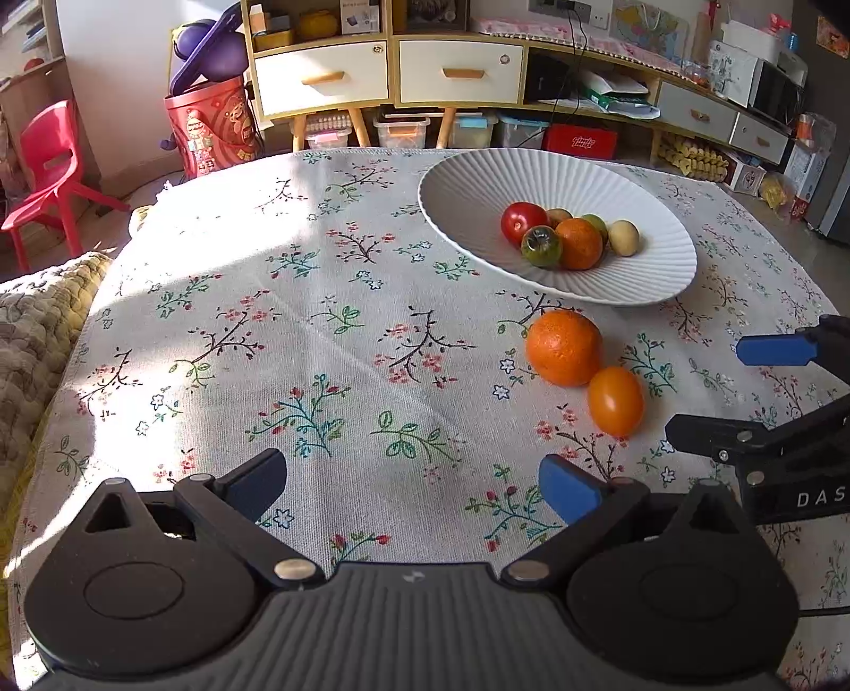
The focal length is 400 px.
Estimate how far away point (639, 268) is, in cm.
24.0
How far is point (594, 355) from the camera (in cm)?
18.3
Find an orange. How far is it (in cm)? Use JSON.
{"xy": [562, 344], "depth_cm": 18.5}
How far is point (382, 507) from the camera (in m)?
0.166
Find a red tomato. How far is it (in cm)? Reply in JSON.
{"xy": [520, 217], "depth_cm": 25.3}
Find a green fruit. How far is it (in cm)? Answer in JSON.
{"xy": [541, 243], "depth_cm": 22.6}
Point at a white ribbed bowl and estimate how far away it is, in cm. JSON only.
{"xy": [465, 195], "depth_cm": 28.3}
